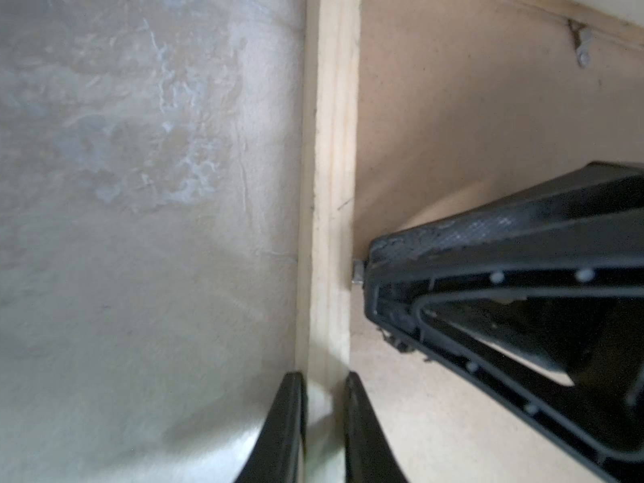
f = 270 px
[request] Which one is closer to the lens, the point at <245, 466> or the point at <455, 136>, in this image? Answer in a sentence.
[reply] In the depth comparison of the point at <245, 466> and the point at <455, 136>, the closer one is the point at <245, 466>.
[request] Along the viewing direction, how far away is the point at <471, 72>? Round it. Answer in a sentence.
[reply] From the lens, the point at <471, 72> is about 11 centimetres away.
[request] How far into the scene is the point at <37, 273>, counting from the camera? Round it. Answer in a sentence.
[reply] From where the picture was taken, the point at <37, 273> is about 8 centimetres away.
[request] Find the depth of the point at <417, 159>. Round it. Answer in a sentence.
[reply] From the look of it, the point at <417, 159> is 11 centimetres from the camera.
